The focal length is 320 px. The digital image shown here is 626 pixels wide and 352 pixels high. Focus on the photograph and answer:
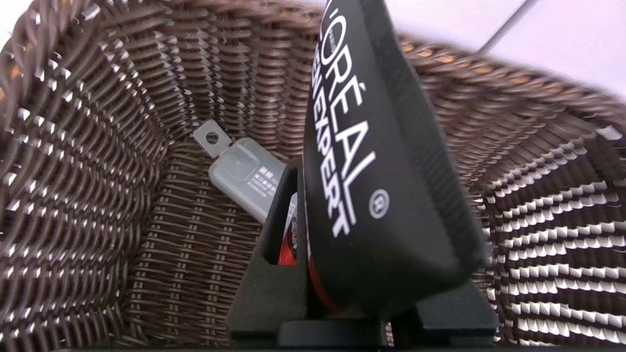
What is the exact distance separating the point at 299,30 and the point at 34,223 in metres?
0.139

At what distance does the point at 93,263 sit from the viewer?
15.4 cm

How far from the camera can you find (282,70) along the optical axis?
17.2cm

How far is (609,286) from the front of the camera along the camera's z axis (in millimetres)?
163

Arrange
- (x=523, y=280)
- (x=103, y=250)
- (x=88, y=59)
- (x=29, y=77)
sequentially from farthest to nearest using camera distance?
(x=523, y=280) > (x=103, y=250) > (x=88, y=59) > (x=29, y=77)

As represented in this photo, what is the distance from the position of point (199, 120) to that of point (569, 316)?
0.252 m

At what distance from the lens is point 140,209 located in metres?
0.186

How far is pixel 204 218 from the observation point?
0.199 m

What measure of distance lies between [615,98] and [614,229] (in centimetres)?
6.9

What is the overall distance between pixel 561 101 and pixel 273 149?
6.78 inches

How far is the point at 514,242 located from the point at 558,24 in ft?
0.452

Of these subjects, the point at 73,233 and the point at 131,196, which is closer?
the point at 73,233

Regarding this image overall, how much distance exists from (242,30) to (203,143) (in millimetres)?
80

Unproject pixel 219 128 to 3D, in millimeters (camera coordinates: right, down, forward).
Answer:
(-61, -32, 208)

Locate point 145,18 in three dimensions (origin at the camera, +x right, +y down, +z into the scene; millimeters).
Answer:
(-80, -76, 150)

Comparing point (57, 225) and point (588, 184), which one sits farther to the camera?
point (588, 184)

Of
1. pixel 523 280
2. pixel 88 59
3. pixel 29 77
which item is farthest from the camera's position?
pixel 523 280

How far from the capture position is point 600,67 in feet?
0.531

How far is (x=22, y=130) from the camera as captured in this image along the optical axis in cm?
11.5

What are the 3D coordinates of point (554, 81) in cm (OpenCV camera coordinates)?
(12.7, -5.0, 16.4)

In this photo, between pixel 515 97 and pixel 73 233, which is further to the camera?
pixel 515 97

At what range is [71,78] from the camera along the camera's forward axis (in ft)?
0.436

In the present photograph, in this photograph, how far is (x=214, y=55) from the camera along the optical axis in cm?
16.9
